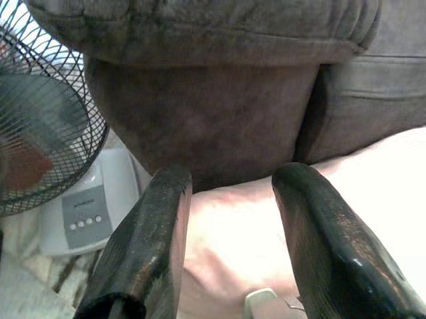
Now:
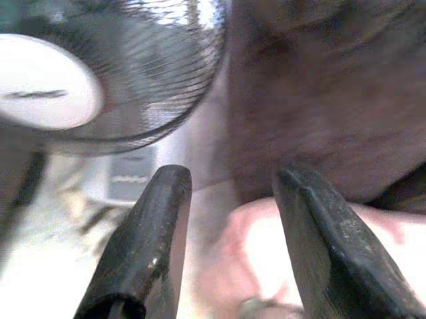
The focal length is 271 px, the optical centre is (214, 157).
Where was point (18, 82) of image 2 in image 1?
out of view
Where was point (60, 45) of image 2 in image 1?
out of view
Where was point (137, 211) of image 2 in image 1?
on the gripper
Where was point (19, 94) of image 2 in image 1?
out of view
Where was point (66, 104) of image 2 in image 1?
out of view
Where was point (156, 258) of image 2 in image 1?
on the gripper
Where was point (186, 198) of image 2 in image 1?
on the gripper
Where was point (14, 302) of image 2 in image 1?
out of view
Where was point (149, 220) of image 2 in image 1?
on the gripper
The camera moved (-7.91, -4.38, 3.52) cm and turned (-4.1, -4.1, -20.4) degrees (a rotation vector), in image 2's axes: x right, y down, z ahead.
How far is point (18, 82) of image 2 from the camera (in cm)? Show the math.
Match in image 1: out of view, so can't triangulate
Depth by eye ≈ 19.4 cm
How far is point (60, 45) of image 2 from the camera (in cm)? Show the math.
Match in image 1: out of view, so can't triangulate
Depth by eye ≈ 20.8 cm
